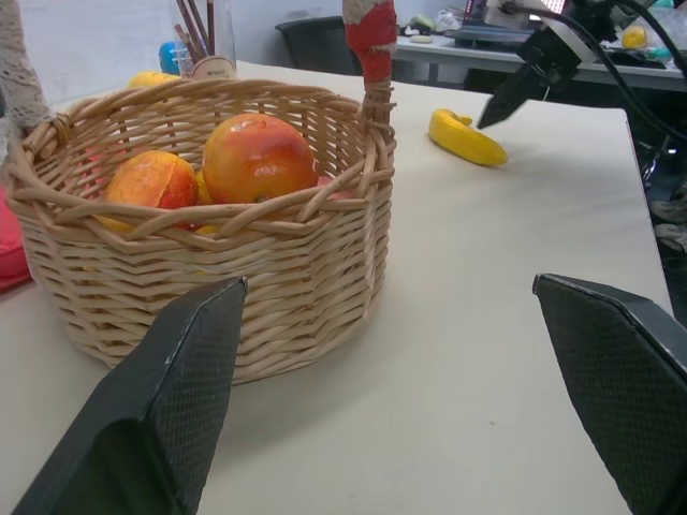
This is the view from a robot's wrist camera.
> Depth of the spot at pixel (113, 252) from the viewer in m? Number only.
0.154
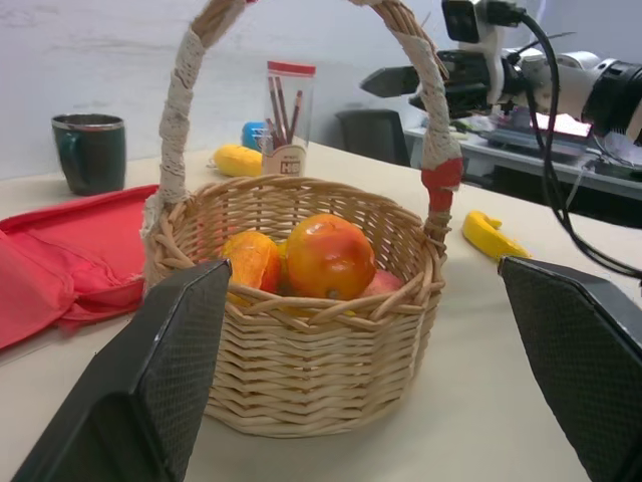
> Depth of the spot at pixel (57, 321) from the viewer in m? Number only.
0.308
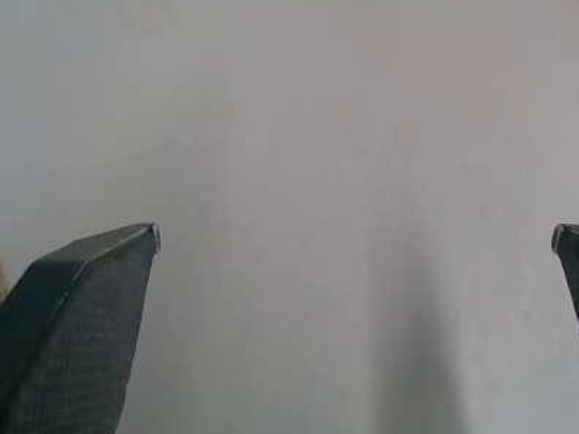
> Depth of the spot at pixel (53, 310) from the viewer in m? Number only.
0.067
